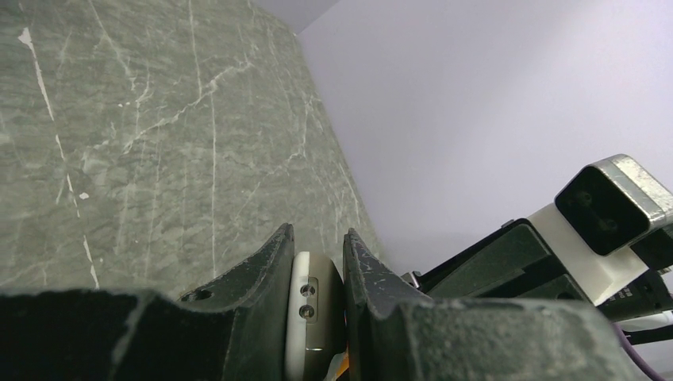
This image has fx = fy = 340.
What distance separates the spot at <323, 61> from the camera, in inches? about 35.4 in
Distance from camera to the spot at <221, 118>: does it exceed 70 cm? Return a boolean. false
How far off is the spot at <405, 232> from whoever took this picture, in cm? about 80.6 cm
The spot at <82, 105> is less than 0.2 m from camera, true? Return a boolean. false
